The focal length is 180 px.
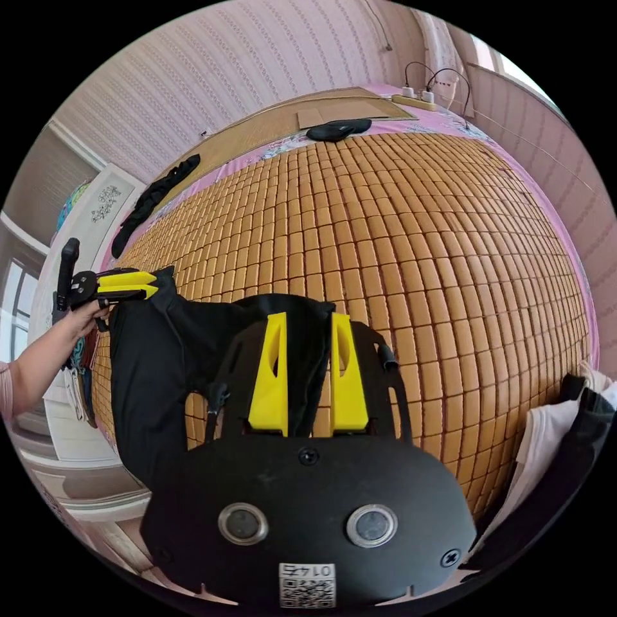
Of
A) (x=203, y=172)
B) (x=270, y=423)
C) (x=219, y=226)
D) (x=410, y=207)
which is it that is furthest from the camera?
(x=203, y=172)

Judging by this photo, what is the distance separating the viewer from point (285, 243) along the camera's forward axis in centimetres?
26.6

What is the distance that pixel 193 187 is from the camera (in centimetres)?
49.5

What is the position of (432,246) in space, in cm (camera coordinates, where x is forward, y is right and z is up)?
(19.7, 16.6, 9.0)

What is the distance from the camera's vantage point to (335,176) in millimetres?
281

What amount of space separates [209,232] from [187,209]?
23.8cm

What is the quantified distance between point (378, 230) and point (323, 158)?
248 mm

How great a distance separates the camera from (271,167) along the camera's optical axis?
1.156ft

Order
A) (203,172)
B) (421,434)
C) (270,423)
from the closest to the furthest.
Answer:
(270,423) → (421,434) → (203,172)

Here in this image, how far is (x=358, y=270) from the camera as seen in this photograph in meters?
0.219

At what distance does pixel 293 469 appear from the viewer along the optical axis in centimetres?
4.0

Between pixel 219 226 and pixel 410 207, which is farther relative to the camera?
pixel 219 226

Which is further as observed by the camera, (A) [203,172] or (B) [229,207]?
(A) [203,172]

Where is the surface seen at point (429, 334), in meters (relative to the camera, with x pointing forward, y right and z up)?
(0.175, 0.137, -0.023)

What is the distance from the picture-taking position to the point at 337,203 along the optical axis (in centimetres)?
25.9

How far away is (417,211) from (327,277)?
0.176m

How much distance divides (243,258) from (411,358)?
0.938ft

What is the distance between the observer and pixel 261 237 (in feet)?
0.950

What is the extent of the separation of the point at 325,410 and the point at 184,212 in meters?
0.649

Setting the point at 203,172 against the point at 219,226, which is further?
the point at 203,172

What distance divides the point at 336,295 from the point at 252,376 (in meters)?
0.164

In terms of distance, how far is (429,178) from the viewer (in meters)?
0.224

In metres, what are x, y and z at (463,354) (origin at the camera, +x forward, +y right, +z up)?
(0.156, 0.177, -0.046)
